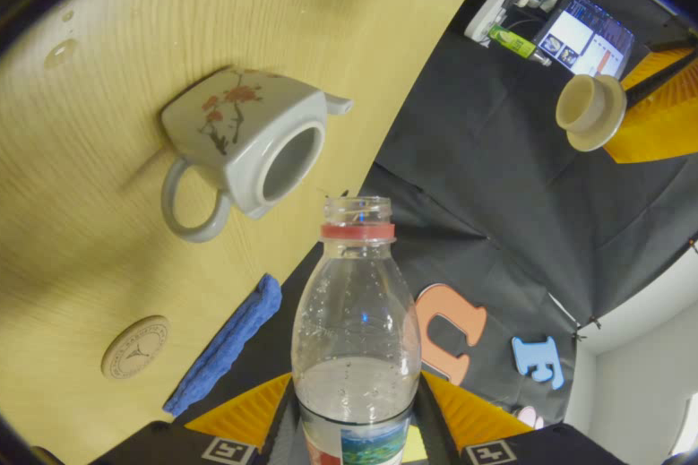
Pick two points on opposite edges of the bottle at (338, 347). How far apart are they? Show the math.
True span ≈ 5.1 cm
Opposite edges: (292, 347), (419, 347)
Apparent span = 419 - 292 = 127 px
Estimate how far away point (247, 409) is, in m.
0.10
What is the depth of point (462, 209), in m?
0.88
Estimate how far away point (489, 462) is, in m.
0.06
